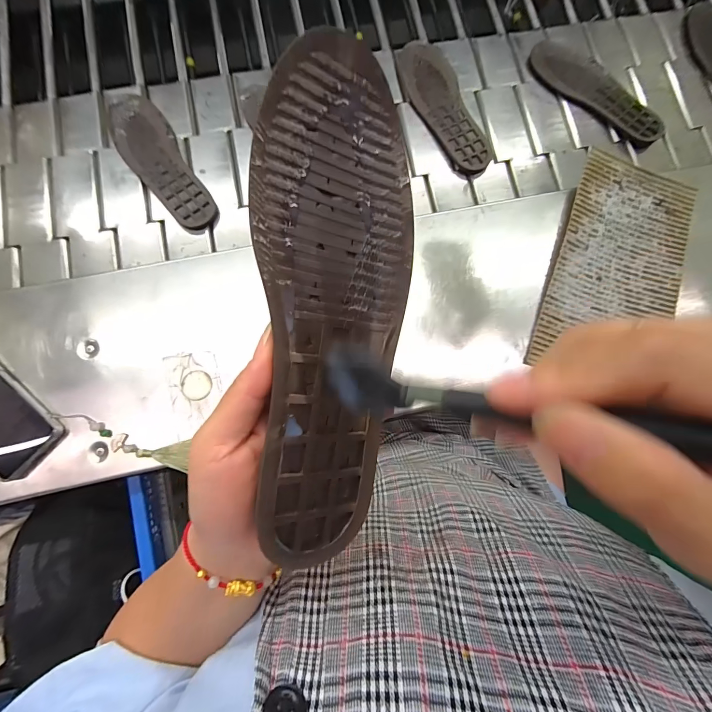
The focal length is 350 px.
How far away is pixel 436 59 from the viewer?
0.545 metres

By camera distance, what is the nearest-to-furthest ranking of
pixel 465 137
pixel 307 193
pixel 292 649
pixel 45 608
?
pixel 307 193 → pixel 292 649 → pixel 45 608 → pixel 465 137

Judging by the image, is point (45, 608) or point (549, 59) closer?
point (45, 608)

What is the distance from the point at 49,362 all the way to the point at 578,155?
0.771 m

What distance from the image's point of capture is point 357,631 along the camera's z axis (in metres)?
0.179

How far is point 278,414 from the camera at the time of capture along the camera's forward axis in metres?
0.154

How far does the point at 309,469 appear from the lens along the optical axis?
16.8cm

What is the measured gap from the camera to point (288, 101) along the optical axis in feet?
0.454

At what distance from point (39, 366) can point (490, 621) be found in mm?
513

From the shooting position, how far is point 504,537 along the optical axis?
220 mm

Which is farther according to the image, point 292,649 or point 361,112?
point 292,649

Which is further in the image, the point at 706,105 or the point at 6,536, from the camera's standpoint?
the point at 706,105

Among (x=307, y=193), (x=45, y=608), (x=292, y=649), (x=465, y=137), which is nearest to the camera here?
(x=307, y=193)

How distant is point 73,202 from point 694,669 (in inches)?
29.51

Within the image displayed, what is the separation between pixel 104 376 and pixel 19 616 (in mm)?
281

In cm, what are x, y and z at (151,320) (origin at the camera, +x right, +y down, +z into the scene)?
(-25.8, -4.5, 43.9)

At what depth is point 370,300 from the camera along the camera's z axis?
0.560 feet

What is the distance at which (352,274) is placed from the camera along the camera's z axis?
165 millimetres

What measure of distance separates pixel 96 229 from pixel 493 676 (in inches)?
24.91

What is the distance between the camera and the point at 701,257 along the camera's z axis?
0.514 meters

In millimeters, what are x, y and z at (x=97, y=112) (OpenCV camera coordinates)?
(-388, -366, 523)

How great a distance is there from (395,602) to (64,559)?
471mm

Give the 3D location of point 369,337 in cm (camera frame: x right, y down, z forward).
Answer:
(0.7, -0.9, 17.4)
